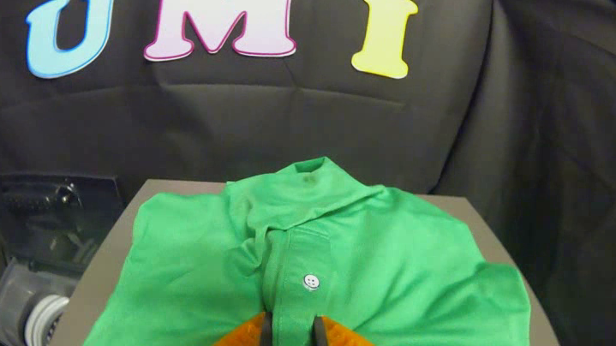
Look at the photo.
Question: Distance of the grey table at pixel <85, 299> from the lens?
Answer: 13.2 centimetres

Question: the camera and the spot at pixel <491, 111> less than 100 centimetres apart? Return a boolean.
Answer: true

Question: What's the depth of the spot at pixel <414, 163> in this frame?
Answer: 80.1 centimetres

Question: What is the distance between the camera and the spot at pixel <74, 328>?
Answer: 10.7 centimetres

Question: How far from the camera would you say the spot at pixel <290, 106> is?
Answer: 67.2 centimetres

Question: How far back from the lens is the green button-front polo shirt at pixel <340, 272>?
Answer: 16.6 centimetres

